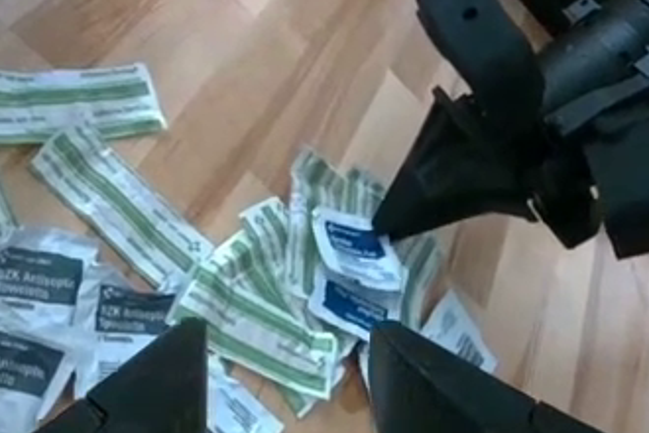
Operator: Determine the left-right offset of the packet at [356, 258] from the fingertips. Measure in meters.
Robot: 0.055 metres right
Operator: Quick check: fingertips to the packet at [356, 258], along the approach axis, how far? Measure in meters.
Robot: 0.217 metres
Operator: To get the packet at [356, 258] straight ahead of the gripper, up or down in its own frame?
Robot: down
